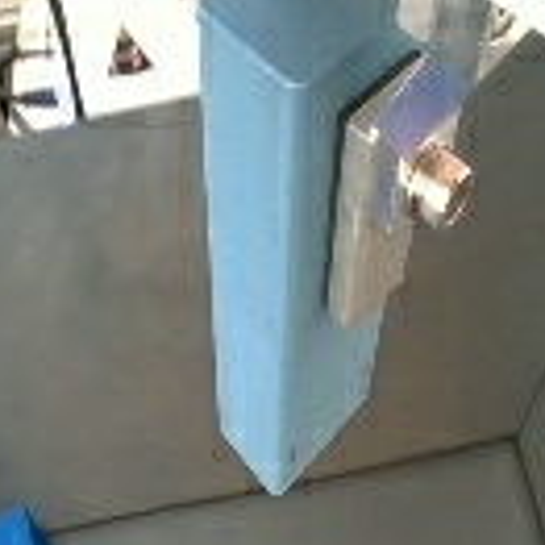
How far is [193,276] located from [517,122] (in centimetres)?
22.3

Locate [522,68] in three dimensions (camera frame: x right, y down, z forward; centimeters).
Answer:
(15.7, -9.5, 42.1)

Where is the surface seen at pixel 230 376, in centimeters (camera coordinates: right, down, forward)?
(-1.1, 2.1, 17.1)

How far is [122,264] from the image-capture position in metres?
0.44

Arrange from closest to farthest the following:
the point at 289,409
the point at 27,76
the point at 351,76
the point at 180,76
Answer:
the point at 351,76 < the point at 289,409 < the point at 180,76 < the point at 27,76

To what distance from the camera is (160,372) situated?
0.45m

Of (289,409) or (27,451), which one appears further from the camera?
(27,451)

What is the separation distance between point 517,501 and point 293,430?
0.33m

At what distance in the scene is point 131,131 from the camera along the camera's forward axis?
42.8cm

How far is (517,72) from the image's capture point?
1.381 ft

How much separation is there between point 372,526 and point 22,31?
1.907ft

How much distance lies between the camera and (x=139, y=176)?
1.416 ft

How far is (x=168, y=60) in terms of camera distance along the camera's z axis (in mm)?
547

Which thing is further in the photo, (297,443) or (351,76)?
(297,443)

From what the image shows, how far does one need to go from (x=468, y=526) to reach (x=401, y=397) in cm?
8.1

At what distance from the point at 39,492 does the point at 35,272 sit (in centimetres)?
11.8

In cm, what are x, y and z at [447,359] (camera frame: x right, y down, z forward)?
(12.2, 4.6, 45.4)

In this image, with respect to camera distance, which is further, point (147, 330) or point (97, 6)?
point (97, 6)

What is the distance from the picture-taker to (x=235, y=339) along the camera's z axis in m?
0.17

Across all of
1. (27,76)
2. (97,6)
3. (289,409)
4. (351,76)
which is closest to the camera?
(351,76)

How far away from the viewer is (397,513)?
1.476 feet

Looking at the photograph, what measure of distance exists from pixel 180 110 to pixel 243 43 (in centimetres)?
31.5

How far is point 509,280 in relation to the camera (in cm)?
44.9
